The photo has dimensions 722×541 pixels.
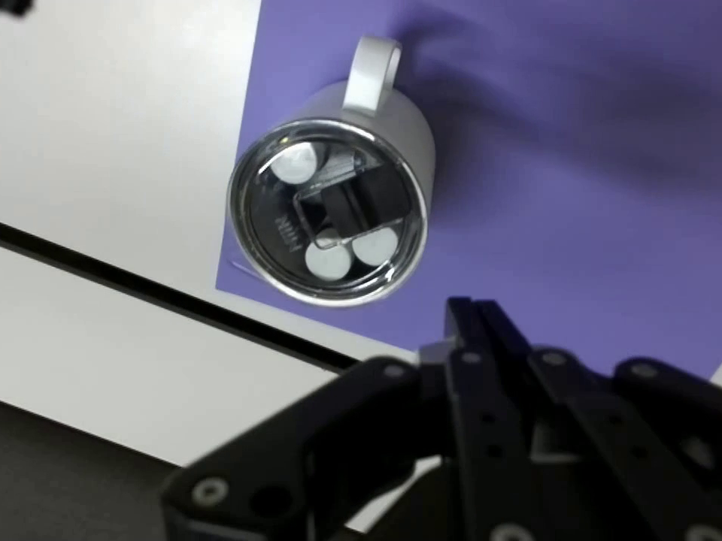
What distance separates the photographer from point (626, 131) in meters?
0.29

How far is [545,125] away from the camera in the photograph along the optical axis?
0.30 m

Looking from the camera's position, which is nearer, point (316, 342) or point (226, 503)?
point (226, 503)

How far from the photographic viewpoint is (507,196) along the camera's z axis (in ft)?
1.04

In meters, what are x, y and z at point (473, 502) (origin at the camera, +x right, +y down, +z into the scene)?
(0.015, 0.032, 0.074)

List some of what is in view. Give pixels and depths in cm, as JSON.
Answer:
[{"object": "purple mat", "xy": [608, 247], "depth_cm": 32.3}, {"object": "strainer", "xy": [412, 150], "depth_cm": 24.1}]

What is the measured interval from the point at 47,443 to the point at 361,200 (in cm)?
38.9

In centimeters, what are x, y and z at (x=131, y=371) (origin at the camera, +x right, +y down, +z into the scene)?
(-17.6, 7.8, 43.0)

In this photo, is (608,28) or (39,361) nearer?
(608,28)

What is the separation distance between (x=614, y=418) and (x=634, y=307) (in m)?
0.27

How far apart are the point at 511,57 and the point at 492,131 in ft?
0.13

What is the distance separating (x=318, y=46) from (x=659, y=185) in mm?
202

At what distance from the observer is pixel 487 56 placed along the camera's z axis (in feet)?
0.94

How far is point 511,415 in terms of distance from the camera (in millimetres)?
98

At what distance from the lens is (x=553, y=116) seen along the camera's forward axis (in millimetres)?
294

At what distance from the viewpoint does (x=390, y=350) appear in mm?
383

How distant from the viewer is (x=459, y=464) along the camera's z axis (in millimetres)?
86

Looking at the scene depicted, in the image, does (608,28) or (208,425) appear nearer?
(608,28)
